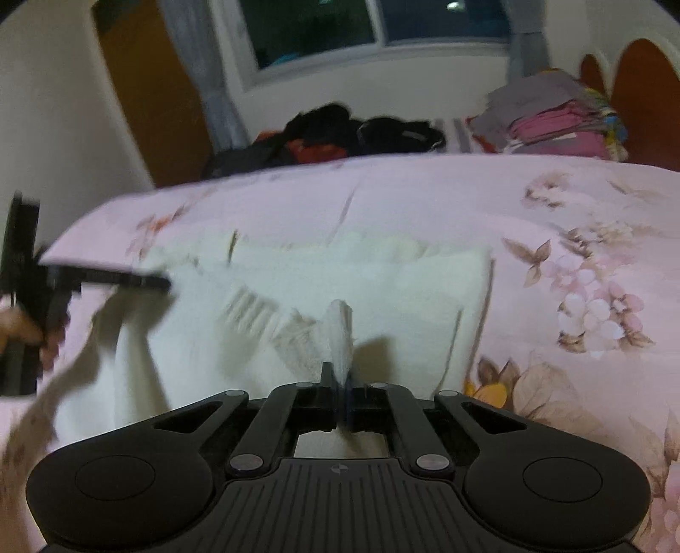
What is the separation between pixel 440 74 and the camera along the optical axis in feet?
4.466

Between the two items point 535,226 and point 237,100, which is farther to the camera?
point 237,100

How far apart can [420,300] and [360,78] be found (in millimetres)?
1757

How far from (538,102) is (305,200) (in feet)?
3.844

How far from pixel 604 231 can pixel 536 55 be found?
160.9 centimetres

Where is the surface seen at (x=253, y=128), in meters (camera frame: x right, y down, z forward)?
(-0.551, -1.063, 1.805)

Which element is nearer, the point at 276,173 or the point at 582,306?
the point at 582,306

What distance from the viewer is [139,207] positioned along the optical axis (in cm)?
56.4

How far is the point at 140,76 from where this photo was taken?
1.577 m

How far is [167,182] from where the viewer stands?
221.5cm

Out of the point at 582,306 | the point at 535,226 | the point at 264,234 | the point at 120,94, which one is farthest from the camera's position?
the point at 120,94

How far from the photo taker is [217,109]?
1630mm

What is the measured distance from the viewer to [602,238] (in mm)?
226

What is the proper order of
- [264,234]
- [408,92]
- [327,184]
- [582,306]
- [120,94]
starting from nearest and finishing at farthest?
[582,306]
[264,234]
[327,184]
[408,92]
[120,94]

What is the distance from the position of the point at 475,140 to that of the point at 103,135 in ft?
8.627

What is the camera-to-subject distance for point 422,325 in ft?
0.672

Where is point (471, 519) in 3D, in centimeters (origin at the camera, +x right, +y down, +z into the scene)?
(2.2, 3.7, 3.9)

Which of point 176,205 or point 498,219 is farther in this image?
point 176,205

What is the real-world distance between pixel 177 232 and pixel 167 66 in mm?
2051

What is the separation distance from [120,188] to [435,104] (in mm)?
2431

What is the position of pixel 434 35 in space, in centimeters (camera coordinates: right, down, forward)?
(51.5, -139.1, 123.1)

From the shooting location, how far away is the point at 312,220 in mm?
343

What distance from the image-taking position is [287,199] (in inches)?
15.68
